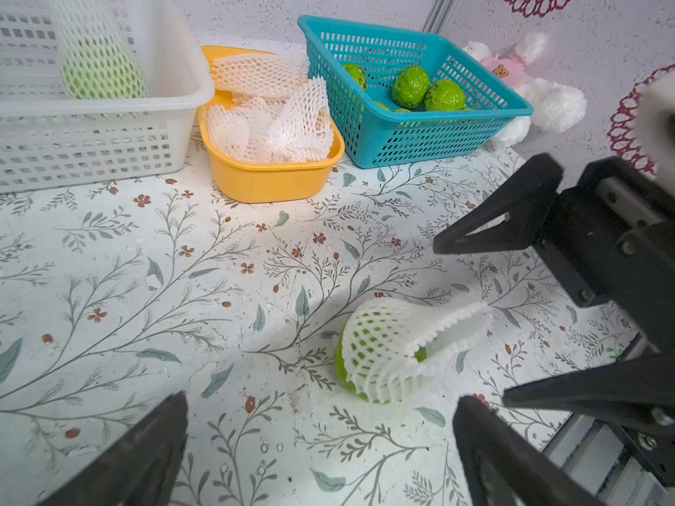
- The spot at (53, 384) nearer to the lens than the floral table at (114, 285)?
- yes
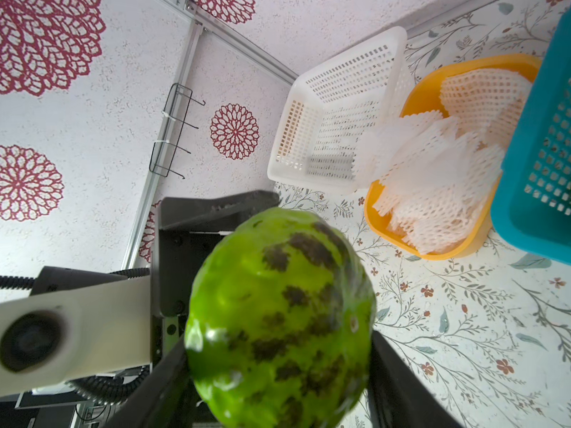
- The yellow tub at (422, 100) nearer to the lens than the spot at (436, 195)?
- no
